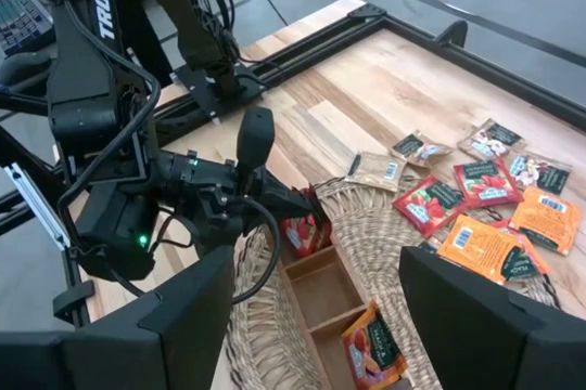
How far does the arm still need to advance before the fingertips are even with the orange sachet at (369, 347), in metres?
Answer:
0.166m
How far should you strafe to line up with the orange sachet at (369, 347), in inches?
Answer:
Right by 2.8in
